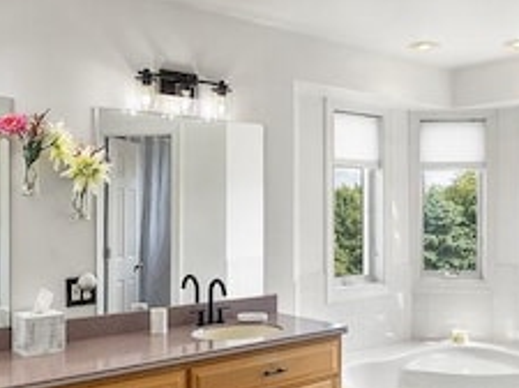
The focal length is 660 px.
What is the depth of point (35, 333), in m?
2.66
